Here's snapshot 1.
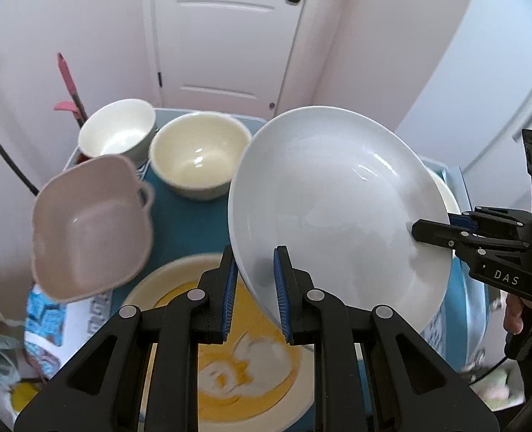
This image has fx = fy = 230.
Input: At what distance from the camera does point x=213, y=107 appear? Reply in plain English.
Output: Looking through the camera, point x=213, y=107 is about 130.4 cm away.
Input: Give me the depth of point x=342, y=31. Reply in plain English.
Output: Point x=342, y=31 lies at roughly 66.7 cm from the camera.
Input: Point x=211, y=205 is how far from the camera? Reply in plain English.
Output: In camera coordinates, point x=211, y=205 has a depth of 29.2 cm.
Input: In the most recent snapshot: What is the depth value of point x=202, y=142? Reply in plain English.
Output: The picture puts point x=202, y=142 at a depth of 30.2 cm.
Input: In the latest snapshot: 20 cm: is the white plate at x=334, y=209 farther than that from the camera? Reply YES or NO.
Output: NO
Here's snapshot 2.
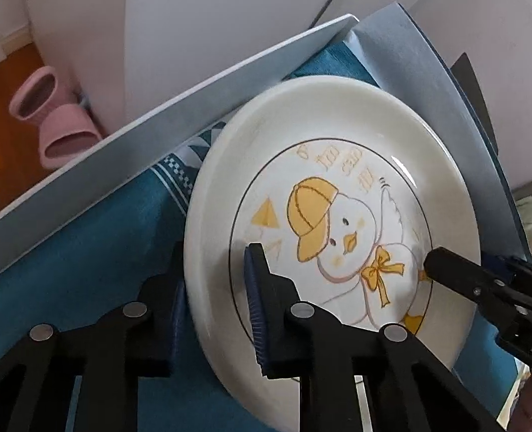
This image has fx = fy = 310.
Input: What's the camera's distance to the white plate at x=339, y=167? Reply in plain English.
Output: The depth of the white plate at x=339, y=167 is 15.3 cm.
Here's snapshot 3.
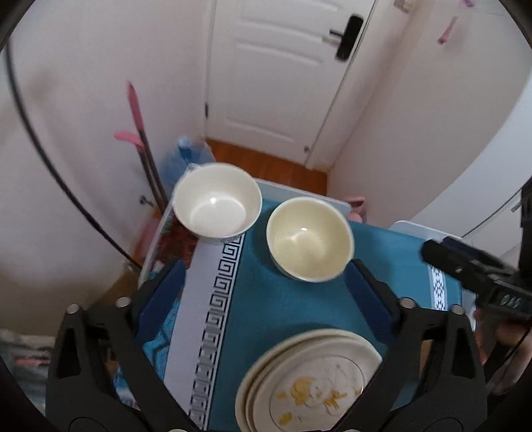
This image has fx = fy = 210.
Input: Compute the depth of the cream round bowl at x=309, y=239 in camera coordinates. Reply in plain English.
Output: The depth of the cream round bowl at x=309, y=239 is 28.8 cm.
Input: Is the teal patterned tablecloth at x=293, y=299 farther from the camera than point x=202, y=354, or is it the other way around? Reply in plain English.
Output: Ranking the teal patterned tablecloth at x=293, y=299 and point x=202, y=354 by depth, the farther comes out as the teal patterned tablecloth at x=293, y=299.
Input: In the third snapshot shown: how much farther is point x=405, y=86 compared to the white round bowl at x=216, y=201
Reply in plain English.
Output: The depth of point x=405, y=86 exceeds that of the white round bowl at x=216, y=201 by 26.7 cm.
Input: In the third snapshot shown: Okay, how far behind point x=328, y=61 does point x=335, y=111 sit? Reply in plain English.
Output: The difference in camera distance, point x=335, y=111 minus point x=328, y=61, is 24.1 cm.
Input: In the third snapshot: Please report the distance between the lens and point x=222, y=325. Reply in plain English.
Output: The depth at point x=222, y=325 is 21.7 cm.
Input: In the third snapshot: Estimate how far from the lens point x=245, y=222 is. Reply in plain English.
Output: The distance from the camera to point x=245, y=222 is 27.0 cm.
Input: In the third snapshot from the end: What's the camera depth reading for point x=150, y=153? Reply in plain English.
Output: The depth at point x=150, y=153 is 24.0 cm.
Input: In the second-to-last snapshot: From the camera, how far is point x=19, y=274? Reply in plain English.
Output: Seen from the camera, point x=19, y=274 lies at a depth of 8.8 cm.
